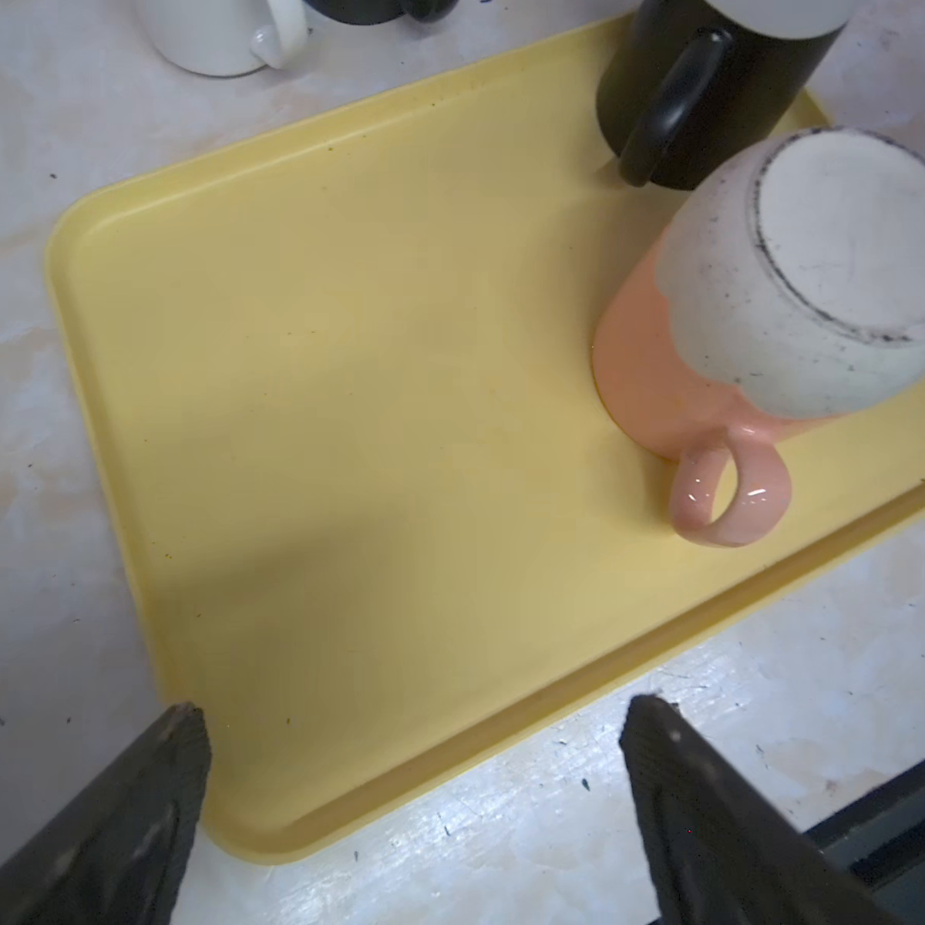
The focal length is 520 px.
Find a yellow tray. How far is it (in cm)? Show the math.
Location: (411, 566)
Opposite edges: (343, 108), (647, 666)
Span in the image = √((647 − 343)² + (666 − 108)²) = 635 px
Physical span ≈ 27.2 cm
Distance = focal length × physical span / span in the image = 520 × 27.2 / 635 = 22.3 cm
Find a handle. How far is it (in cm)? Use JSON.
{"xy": [765, 489], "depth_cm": 17.0}
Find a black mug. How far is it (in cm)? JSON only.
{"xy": [708, 72], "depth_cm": 20.2}
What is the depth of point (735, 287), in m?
0.152
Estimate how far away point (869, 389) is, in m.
0.150
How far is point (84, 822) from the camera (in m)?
0.066
